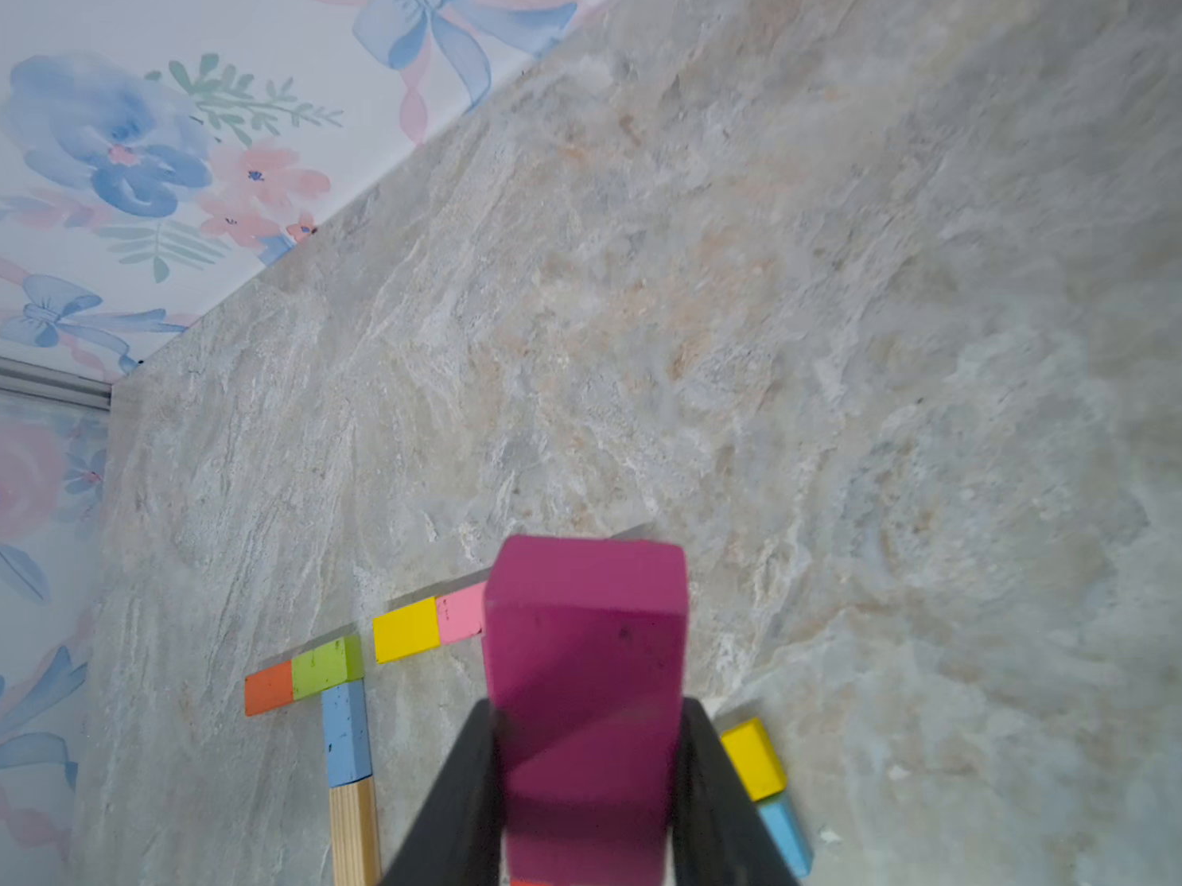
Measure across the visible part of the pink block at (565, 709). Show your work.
Physical size ≈ 2.7 cm
Edge pixels: (493, 704), (679, 718)
Size in pixels = √((679 − 493)² + (718 − 704)²) = 187 px
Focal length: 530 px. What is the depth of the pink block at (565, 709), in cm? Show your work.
Distance from the camera = focal length × physical size ÷ size in pixels = 530 × 2.7 ÷ 187 = 7.7 cm
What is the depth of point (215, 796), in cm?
44.6
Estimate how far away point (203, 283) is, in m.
0.606
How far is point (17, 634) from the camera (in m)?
0.594
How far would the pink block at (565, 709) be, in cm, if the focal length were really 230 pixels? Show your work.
Distance from the camera = focal length × physical size ÷ size in pixels = 230 × 2.7 ÷ 187 = 3.3 cm
